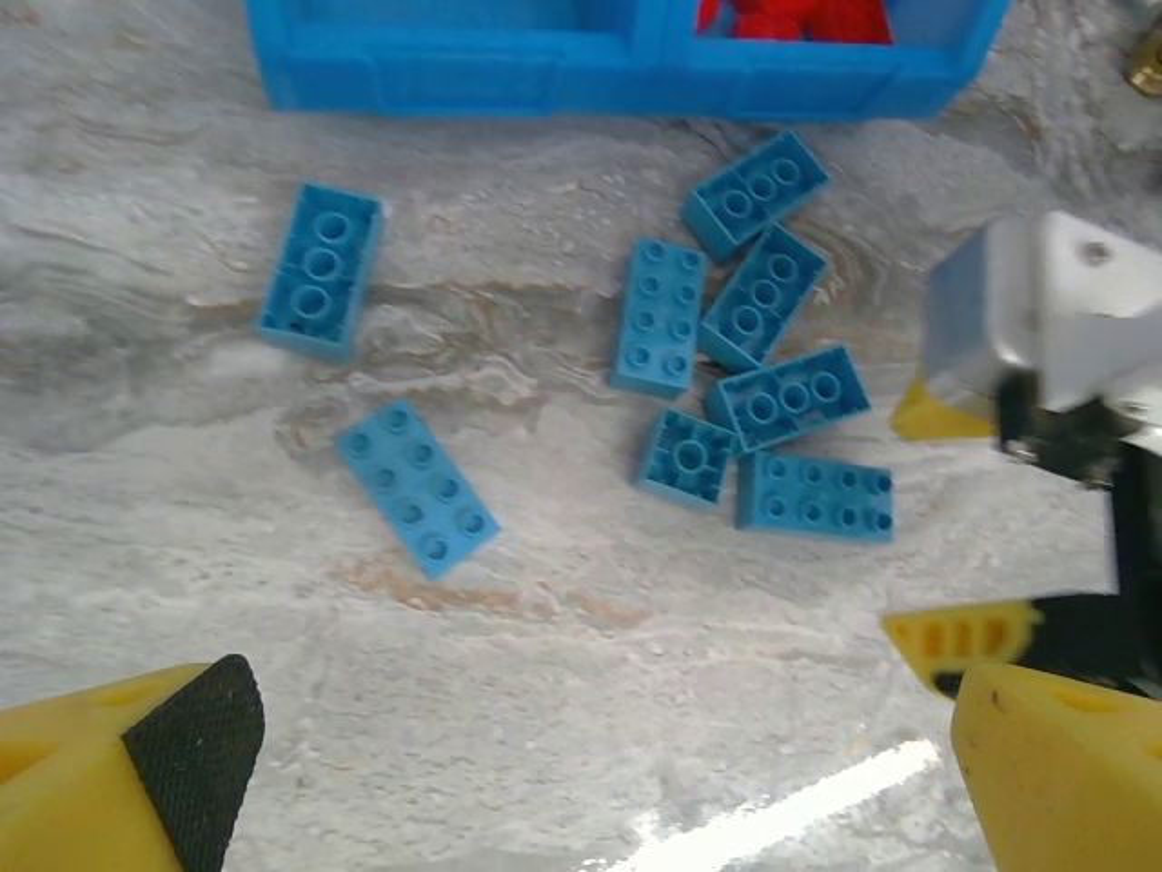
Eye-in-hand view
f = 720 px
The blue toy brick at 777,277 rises 0.024 m from the counter.
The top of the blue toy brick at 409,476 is 0.024 m above the counter.
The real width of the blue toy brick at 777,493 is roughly 0.030 m.
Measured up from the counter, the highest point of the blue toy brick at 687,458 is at 0.023 m.
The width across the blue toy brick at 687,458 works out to 0.033 m.
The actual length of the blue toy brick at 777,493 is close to 0.067 m.
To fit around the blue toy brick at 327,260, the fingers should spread 0.034 m.
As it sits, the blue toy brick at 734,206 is 0.024 m tall.
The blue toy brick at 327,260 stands 0.024 m high.
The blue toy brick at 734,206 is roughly 0.031 m across.
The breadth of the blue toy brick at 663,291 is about 0.031 m.
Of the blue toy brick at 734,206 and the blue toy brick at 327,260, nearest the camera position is the blue toy brick at 327,260.
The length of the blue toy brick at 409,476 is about 0.062 m.
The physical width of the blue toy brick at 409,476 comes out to 0.032 m.
